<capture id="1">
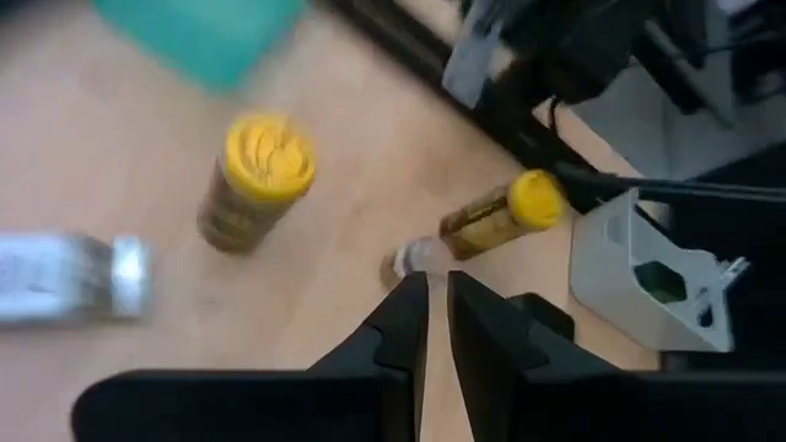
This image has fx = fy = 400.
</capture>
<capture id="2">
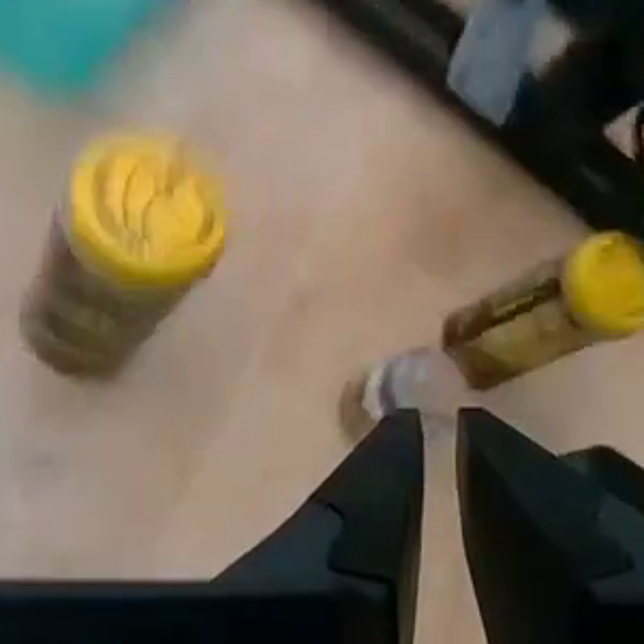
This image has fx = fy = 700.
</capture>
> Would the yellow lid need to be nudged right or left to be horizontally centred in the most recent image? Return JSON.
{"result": "right"}
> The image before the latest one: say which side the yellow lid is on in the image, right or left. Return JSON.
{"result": "left"}
